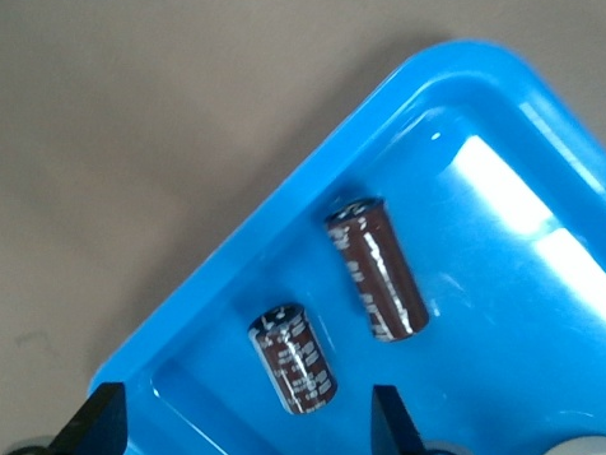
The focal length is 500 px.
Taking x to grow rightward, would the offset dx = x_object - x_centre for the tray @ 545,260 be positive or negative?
positive
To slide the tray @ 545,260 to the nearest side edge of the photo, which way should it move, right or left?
right
